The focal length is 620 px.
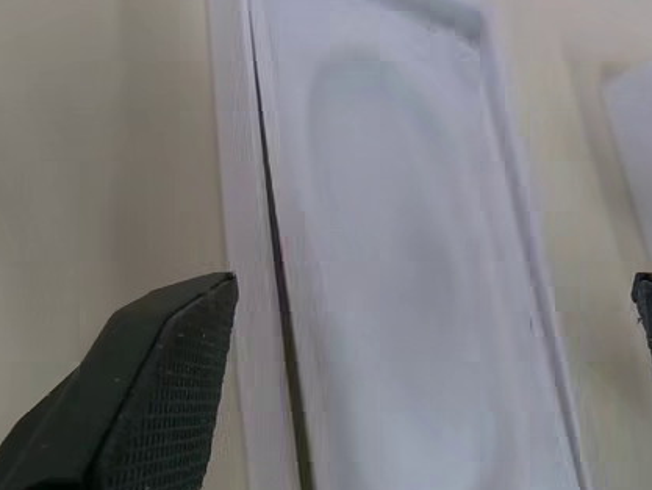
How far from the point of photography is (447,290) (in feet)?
0.592

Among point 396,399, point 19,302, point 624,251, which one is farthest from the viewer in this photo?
point 624,251

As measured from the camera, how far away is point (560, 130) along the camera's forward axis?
0.788 ft

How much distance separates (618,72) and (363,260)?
19.5 cm

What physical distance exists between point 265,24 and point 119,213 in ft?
0.223

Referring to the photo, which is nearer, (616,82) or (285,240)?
(285,240)

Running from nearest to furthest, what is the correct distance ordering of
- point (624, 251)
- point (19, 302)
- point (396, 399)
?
point (19, 302), point (396, 399), point (624, 251)

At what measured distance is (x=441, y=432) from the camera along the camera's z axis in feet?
0.540

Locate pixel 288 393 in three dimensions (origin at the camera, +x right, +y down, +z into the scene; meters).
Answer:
(-0.008, 0.034, 0.141)

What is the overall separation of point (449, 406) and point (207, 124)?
98 mm

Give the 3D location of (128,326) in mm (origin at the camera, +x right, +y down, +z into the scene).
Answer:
(-23, 10, 75)

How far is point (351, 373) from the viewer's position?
15.2 cm

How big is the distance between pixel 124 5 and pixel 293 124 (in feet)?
0.161

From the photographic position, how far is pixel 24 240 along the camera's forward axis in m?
0.125

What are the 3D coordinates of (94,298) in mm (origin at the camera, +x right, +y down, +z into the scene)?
(-46, 11, 129)

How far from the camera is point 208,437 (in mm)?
90

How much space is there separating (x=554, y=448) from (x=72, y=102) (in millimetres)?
165

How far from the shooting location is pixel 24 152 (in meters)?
0.130

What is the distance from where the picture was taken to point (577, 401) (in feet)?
0.653

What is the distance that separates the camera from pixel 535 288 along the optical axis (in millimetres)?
202

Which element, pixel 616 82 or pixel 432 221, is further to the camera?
pixel 616 82

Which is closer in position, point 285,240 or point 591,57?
point 285,240

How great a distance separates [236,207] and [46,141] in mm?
42
